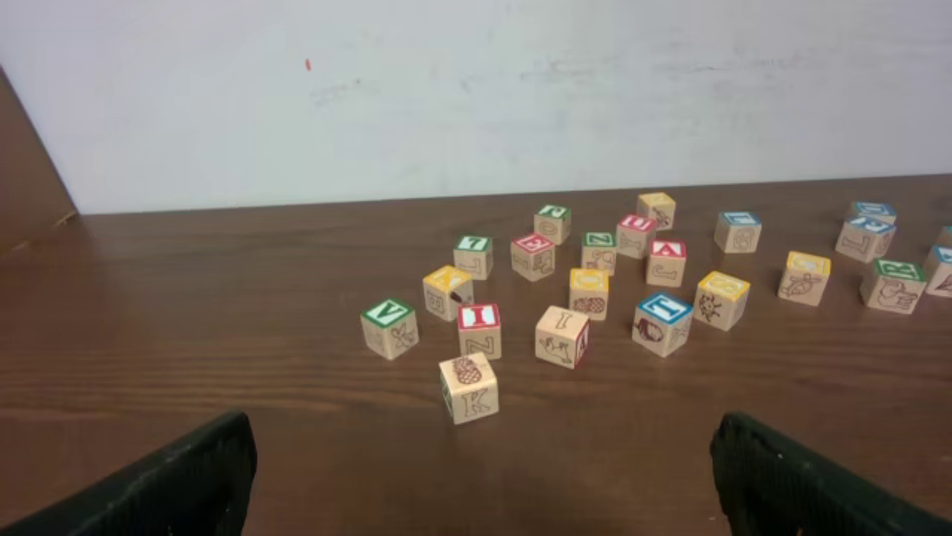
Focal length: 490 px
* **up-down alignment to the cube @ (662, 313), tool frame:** 10.8 cm down
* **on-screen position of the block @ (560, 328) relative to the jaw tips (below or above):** above
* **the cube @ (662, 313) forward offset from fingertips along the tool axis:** 22.4 cm
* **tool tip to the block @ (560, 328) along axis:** 21.3 cm
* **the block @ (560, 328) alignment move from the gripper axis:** 5.6 cm right / 11.3 cm down
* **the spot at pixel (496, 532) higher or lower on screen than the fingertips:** lower
